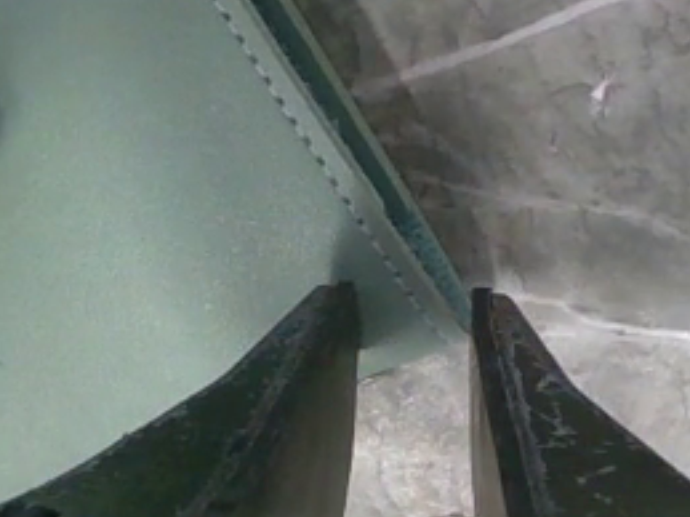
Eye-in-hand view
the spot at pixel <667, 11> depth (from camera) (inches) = 5.5
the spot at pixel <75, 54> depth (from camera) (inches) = 5.9
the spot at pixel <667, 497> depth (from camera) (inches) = 3.2
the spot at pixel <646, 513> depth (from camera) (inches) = 3.1
